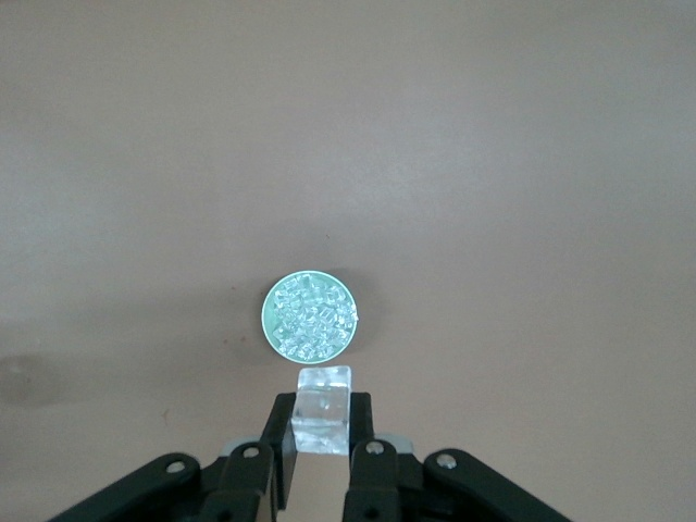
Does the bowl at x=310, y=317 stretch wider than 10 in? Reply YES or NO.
NO.
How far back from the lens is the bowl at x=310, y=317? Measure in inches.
Close to 24.0 in.
